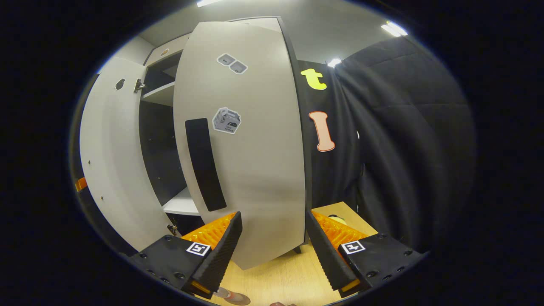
the spot at (342, 119) depth from viewpoint - 0.95 m
the spot at (292, 141) camera distance - 0.28 m
closer to camera (the spot at (294, 194) vs the spot at (351, 167)) - The spot at (294, 194)
the spot at (236, 89)/the spot at (366, 216) farther from lens - The spot at (366, 216)
the spot at (269, 182) depth from viewpoint - 0.28 m
